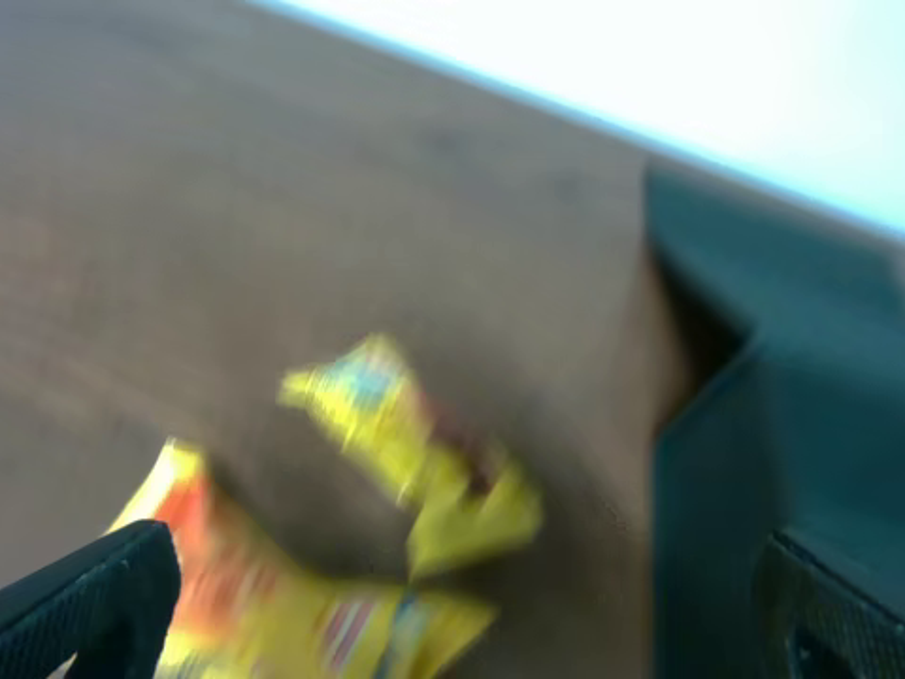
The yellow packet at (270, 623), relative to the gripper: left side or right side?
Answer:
left
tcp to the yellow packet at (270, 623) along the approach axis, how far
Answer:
~0.046 meters
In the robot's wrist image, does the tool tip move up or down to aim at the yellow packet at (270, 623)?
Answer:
down
